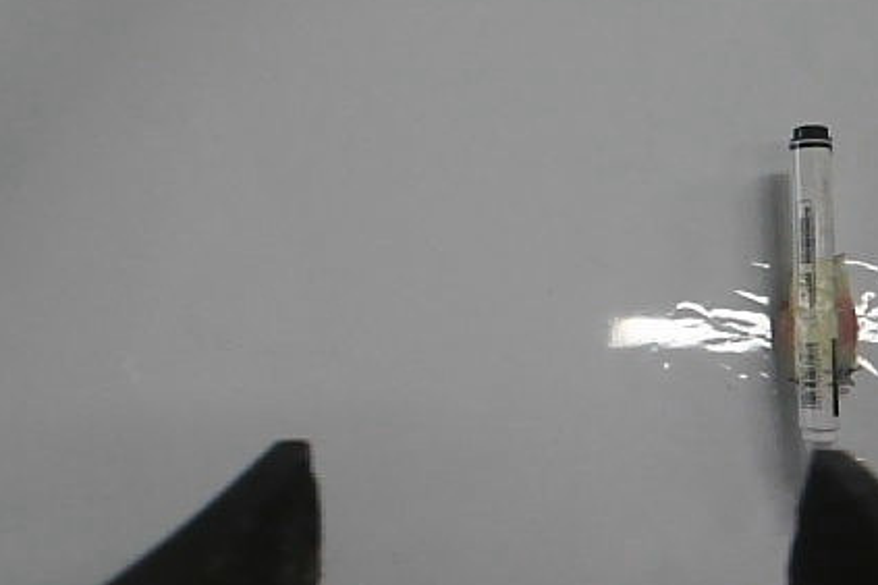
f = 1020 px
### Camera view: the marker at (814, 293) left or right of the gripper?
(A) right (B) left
(A)

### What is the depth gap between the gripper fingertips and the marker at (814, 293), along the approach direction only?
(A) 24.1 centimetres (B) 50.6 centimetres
(A)

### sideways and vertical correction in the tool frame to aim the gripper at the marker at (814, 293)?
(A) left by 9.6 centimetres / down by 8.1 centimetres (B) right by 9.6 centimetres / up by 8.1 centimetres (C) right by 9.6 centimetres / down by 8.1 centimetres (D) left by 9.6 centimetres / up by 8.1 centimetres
(C)

